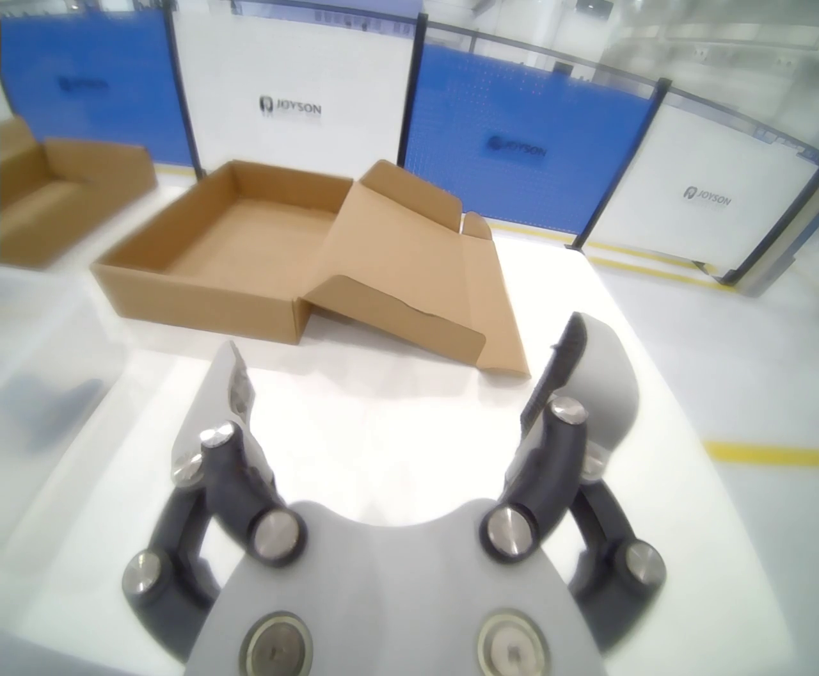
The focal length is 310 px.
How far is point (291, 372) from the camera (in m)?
0.313
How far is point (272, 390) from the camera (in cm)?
29.7
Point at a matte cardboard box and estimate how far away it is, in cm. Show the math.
Position in the image: (257, 245)
Opposite edges: (145, 225), (501, 275)
Size in the image = √((501 − 145)² + (275 − 225)²) = 359 px
Actual size ≈ 48.8 cm
Distance = focal length × actual size / size in the image = 310 × 48.8 / 359 = 42.1 cm
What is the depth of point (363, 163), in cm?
218.7
